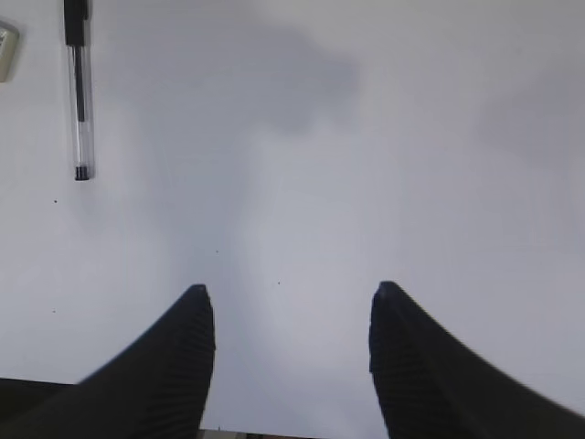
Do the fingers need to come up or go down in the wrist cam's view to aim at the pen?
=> Up.
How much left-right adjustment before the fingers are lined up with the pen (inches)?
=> Left 5.1 inches.
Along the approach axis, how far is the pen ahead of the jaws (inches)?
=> Roughly 7.5 inches.
